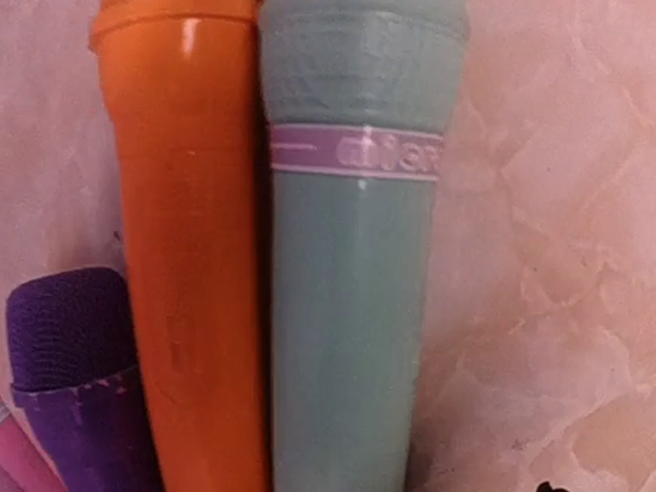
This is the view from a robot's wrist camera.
spatial distance the orange plastic microphone at (189, 225) to the mint-green plastic microphone at (348, 271) (centimetres): 4
estimated depth of the orange plastic microphone at (189, 225) (centimetres): 12
point-to-point distance the pale marbled tabletop at (637, 195)–the purple microphone at (84, 377) (centimetres): 15
the mint-green plastic microphone at (348, 271) vs the surface at (100, 208) closest: mint-green plastic microphone at (348, 271)
farther object (the pale marbled tabletop at (637, 195) | the purple microphone at (84, 377)): purple microphone
the surface at (18, 69) vs the surface at (492, 151) farther: surface at (18, 69)
